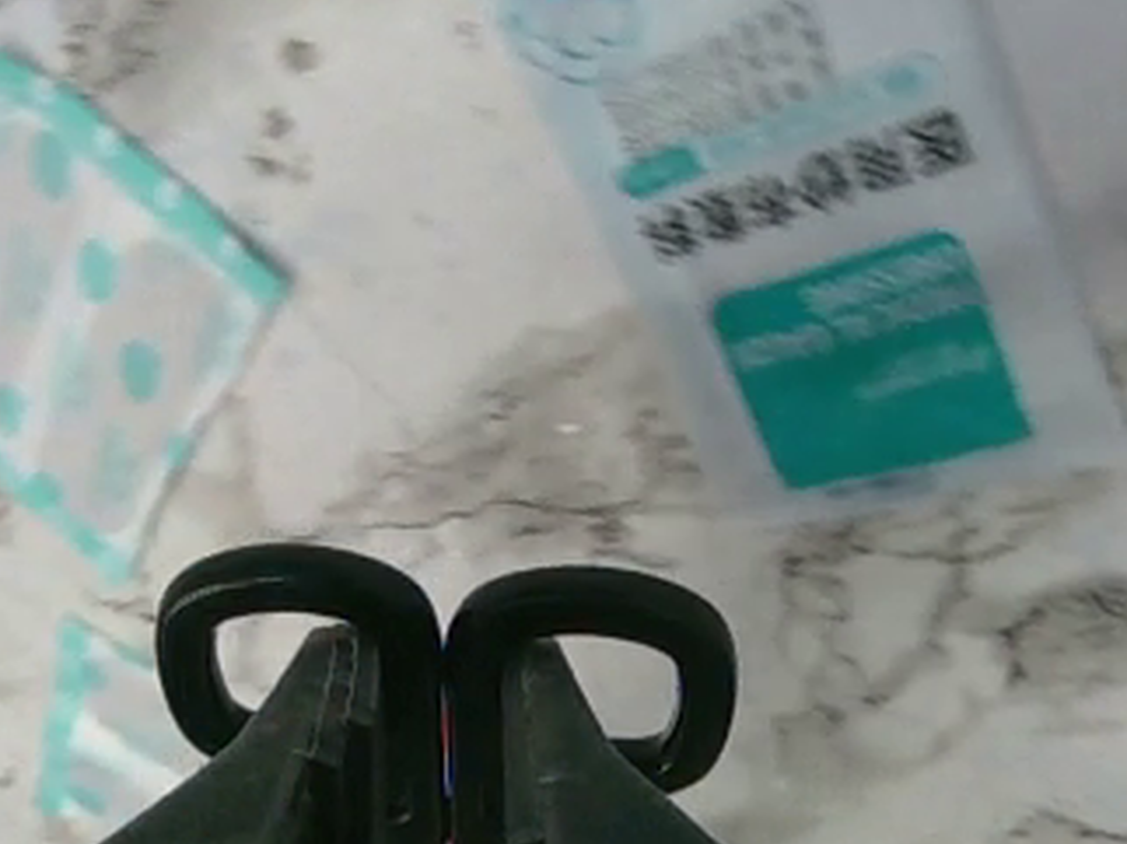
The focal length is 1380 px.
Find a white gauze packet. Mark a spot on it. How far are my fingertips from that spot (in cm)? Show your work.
Where the fingertips would meet: at (446, 663), depth ≈ 14.9 cm
White gauze packet: at (743, 15), depth ≈ 17.3 cm
Ahead = object depth − fingertip depth = 17.3 − 14.9 = 2.4 cm
Right of the fingertips ≈ 3.7 cm
Down from the fingertips ≈ -7.9 cm
Straight-line distance = √(ahead² + right² + down²) = √(2.4² + 3.7² + (-7.9)²) = 9.0 cm
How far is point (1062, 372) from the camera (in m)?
0.178
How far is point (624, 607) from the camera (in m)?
0.141
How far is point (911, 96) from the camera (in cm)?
16.9
